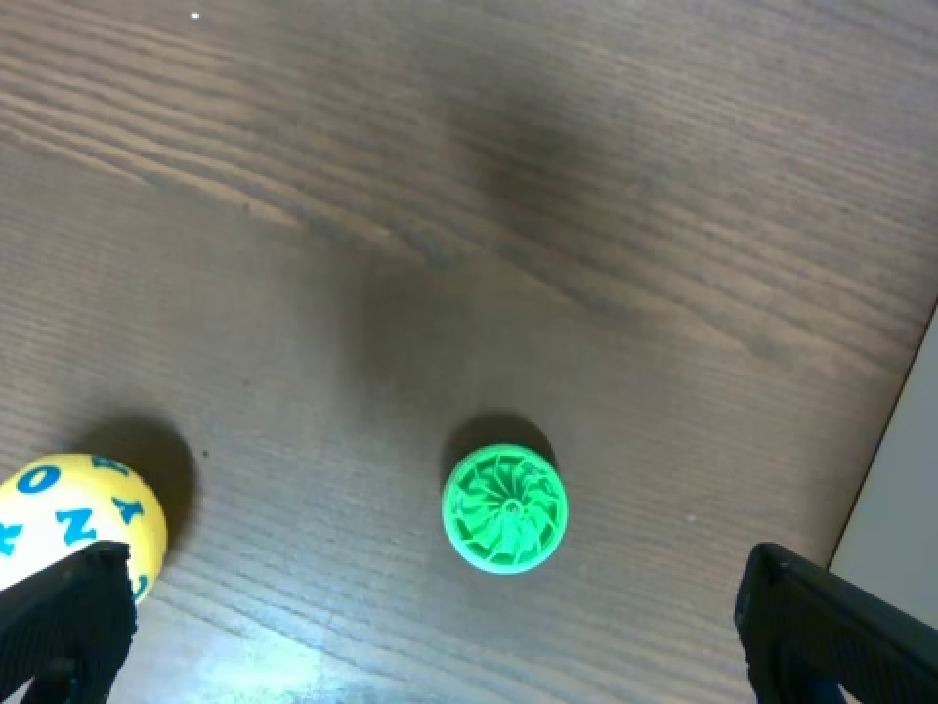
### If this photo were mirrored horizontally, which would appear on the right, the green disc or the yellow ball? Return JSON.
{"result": "the yellow ball"}

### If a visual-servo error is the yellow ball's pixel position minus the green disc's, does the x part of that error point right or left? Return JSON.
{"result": "left"}

